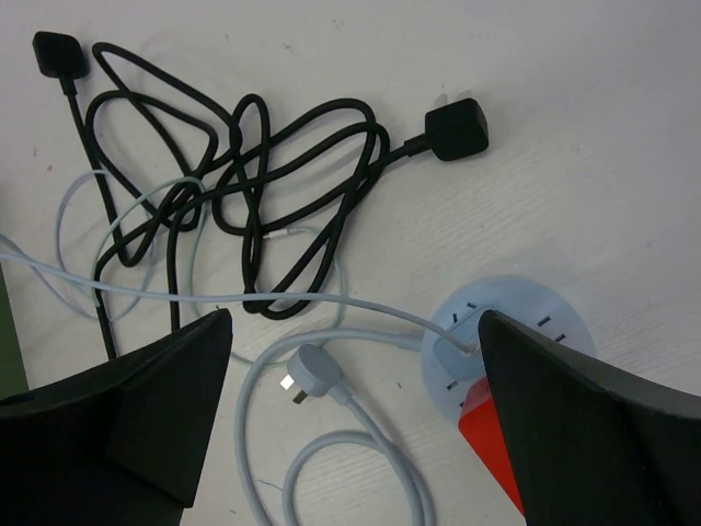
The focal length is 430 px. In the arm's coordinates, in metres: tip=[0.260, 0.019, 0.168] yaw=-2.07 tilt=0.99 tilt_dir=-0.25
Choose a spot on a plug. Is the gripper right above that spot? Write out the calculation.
Plug: pixel (314, 372)
Going straight down, the gripper lands at: (436, 310)
Gap right in the image ≈ -0.077 m
Gap up in the image ≈ -0.042 m
Image right, in the arm's axes = (cos(yaw), sin(yaw)) = (cos(-2.07), sin(-2.07)) = (-0.479, -0.878)
Image up, in the arm's axes = (-sin(yaw), cos(yaw)) = (0.878, -0.479)
Move = gap right × image right + gap up × image up = -0.077 × (-0.479, -0.878) + (-0.042) × (0.878, -0.479) = (0.000, 0.088) m
Target = tip + move = (0.260, 0.019) + (0.000, 0.088) = (0.260, 0.107) m
Length of the move = √(0.000² + 0.088²) = 0.088 m
Lined up (within 0.02 m)? 0.088 ≥ 0.02, so no
